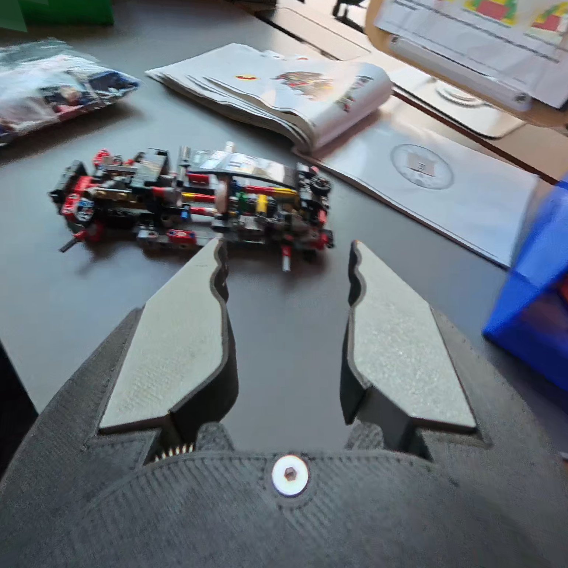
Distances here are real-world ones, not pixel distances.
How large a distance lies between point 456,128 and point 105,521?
1.871 ft

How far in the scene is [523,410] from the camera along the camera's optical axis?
0.065 meters

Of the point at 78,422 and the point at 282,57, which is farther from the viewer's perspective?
the point at 282,57

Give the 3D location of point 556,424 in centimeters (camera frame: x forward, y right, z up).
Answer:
(22.1, 20.1, -10.3)

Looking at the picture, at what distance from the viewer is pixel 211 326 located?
0.086 m

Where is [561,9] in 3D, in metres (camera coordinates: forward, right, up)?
(0.330, 0.327, 0.325)

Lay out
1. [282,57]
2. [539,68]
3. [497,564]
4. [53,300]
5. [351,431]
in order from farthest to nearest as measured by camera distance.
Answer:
[282,57] → [539,68] → [53,300] → [351,431] → [497,564]

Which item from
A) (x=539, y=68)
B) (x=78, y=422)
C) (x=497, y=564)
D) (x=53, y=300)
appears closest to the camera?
(x=497, y=564)

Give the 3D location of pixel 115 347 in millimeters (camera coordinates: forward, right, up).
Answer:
(80, -44, -16)

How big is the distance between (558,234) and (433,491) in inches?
10.34

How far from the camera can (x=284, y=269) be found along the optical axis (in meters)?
0.243

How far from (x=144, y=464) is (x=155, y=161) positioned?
24.5 centimetres

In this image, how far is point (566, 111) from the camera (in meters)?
0.352

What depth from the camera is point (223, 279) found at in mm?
117

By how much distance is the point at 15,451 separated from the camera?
0.252 meters

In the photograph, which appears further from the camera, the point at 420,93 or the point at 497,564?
the point at 420,93

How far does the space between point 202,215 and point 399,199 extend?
0.714 feet

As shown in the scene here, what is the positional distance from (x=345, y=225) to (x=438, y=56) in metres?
0.298

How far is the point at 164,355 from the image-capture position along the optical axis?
0.254ft

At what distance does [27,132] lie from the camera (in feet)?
0.968

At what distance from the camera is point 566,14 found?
1.077 feet

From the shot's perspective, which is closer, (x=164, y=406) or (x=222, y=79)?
(x=164, y=406)

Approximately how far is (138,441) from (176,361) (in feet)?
0.064
